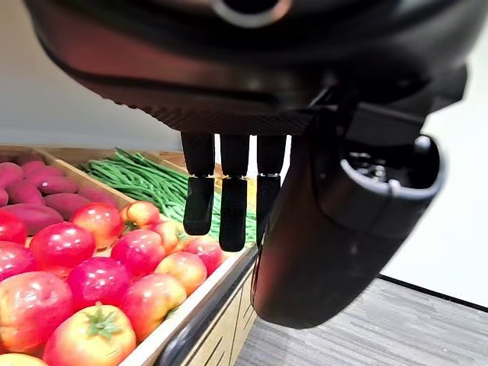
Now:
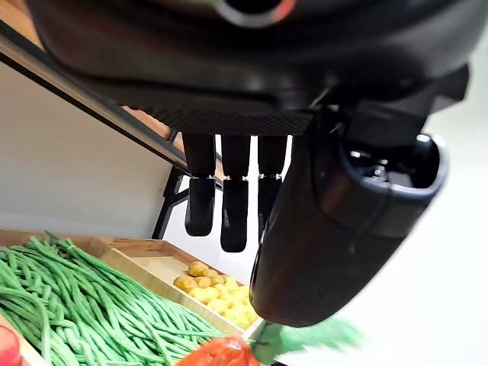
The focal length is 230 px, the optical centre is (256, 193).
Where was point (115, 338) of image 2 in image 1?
hidden
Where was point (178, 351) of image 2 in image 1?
hidden
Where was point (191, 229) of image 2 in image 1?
on the gripper
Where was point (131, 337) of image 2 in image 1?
hidden
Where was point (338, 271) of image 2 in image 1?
on the gripper
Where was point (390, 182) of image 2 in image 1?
on the gripper
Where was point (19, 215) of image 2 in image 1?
[90, 136]
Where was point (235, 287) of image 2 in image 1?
hidden
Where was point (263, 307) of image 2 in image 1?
on the gripper
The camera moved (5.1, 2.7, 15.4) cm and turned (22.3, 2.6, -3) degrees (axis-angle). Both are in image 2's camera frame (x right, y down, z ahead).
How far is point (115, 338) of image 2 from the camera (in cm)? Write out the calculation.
Match in image 1: hidden, so can't triangulate
Depth ~ 38.0 cm
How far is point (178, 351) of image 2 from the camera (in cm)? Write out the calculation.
Match in image 1: hidden, so can't triangulate
Depth ~ 40.5 cm
